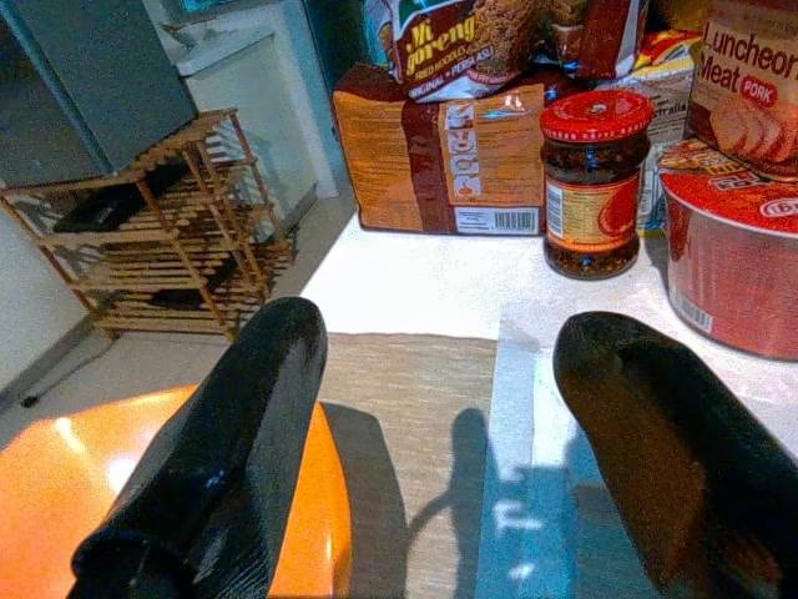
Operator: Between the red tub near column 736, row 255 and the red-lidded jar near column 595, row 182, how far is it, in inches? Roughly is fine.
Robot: ~3 in
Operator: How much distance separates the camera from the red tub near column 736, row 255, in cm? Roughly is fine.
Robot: About 22 cm from the camera.
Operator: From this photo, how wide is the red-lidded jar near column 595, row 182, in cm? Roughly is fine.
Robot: Probably around 5 cm.
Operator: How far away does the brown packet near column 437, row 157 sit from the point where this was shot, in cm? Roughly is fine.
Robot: Estimated at 36 cm.
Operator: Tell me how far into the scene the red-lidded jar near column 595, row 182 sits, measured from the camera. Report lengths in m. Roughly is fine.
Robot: That's 0.28 m.
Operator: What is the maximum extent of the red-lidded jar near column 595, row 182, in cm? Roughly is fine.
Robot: About 11 cm, I think.
